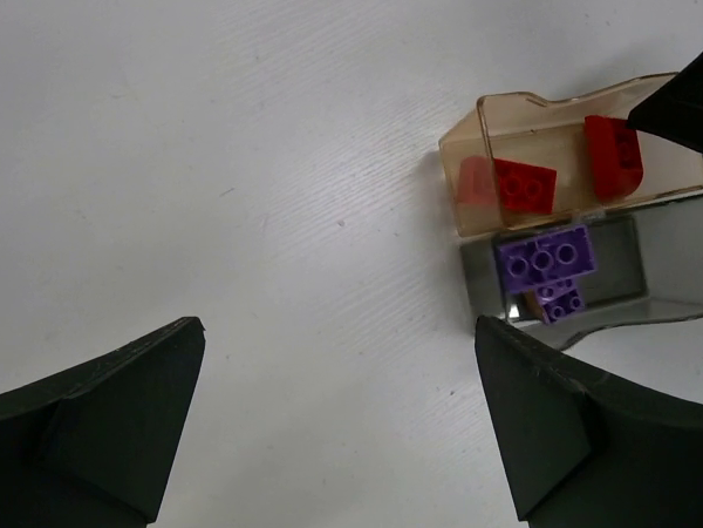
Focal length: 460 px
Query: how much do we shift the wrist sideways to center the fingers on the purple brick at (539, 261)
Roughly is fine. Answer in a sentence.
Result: I need to move sideways to line up with the purple brick at (539, 261), and the move is 0.12 m to the right.
